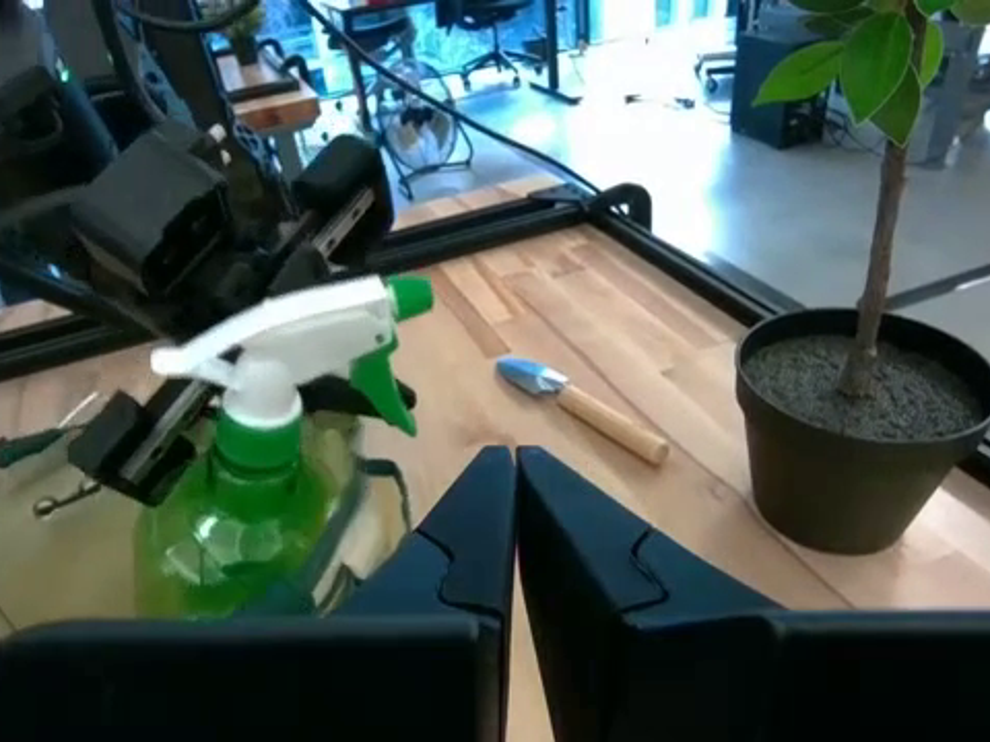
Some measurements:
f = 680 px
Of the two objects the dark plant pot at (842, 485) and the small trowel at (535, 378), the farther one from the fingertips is the small trowel.
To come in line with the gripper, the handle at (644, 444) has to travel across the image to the left.
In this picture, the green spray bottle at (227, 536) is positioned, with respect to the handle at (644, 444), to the left.
